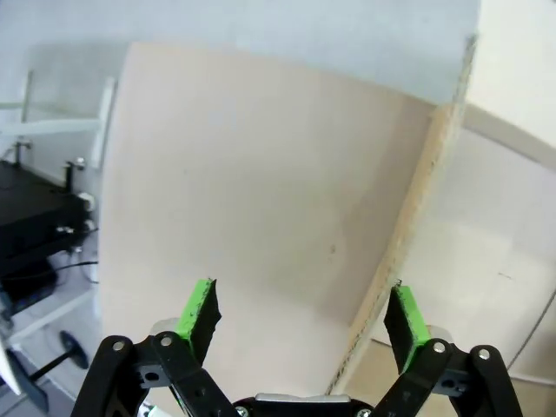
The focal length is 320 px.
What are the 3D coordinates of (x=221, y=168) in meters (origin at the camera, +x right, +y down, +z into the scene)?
(-0.062, -0.049, 0.338)

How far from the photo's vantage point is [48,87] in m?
1.33

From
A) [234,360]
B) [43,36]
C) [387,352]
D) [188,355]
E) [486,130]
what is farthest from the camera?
[43,36]

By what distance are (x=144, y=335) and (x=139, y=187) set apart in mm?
233

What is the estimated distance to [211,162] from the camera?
33.9 centimetres

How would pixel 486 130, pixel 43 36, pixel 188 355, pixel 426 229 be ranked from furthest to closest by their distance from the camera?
pixel 43 36 → pixel 426 229 → pixel 486 130 → pixel 188 355

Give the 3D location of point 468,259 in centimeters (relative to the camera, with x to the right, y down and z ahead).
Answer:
(19.4, 4.7, 27.8)

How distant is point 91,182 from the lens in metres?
1.34

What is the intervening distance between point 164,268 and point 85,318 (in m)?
1.74

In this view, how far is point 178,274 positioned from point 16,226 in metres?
1.07

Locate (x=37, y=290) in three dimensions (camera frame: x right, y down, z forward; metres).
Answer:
(-1.405, 0.453, 1.420)

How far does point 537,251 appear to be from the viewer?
254 mm

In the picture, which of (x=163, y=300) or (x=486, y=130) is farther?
(x=163, y=300)

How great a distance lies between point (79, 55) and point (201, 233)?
4.969 feet

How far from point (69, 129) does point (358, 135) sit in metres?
1.25

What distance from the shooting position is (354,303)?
333 mm

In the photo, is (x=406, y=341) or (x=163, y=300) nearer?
(x=406, y=341)

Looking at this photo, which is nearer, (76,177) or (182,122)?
(182,122)

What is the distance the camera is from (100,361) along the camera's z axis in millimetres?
85

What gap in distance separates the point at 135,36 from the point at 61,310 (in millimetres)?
1408

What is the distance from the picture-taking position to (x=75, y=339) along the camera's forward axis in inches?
68.87

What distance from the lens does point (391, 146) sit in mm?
286

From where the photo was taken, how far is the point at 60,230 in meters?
1.21
